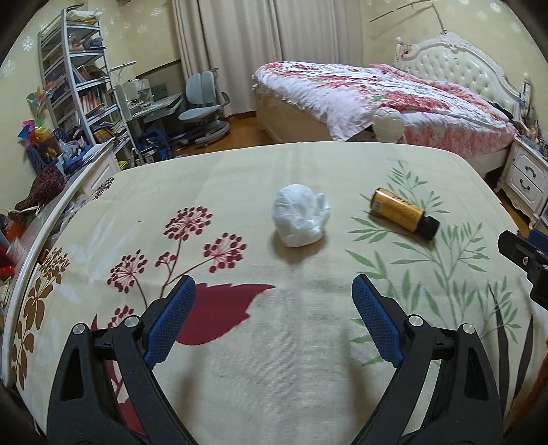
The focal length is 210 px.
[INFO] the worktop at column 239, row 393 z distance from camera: 9.5 centimeters
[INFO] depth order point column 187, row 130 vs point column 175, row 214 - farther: point column 187, row 130
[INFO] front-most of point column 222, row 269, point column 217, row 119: point column 222, row 269
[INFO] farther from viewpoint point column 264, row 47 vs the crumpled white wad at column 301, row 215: point column 264, row 47
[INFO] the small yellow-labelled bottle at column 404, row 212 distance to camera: 16.1 centimeters
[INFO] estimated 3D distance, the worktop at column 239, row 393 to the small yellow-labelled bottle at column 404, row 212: 18.8 centimeters
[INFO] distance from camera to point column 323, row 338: 11.7 centimeters
